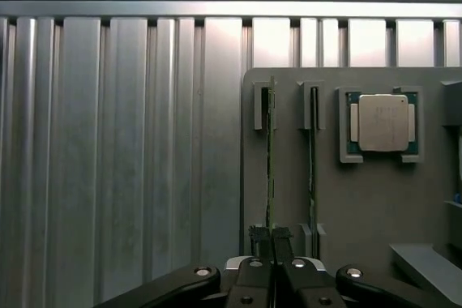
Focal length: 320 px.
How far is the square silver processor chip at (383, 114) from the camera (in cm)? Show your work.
Physical size ≈ 4.2 cm
Opposite edges: (383, 94), (383, 151)
Apparent size = 151 − 94 = 57 px
Depth = focal length × physical size ÷ apparent size = 320 × 4.2 ÷ 57 = 23.6 cm
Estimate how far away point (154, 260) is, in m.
0.258
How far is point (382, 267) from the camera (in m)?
0.246
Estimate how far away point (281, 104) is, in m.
0.254
